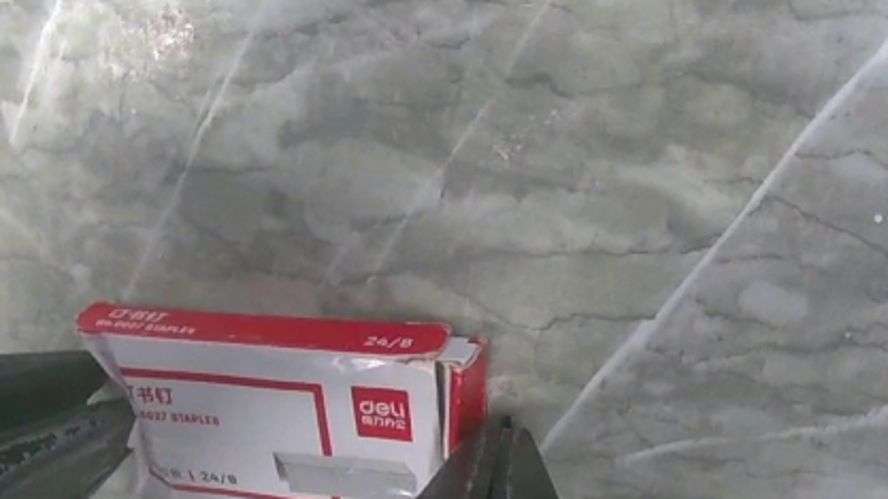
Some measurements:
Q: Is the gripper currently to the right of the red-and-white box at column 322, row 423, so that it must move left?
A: yes
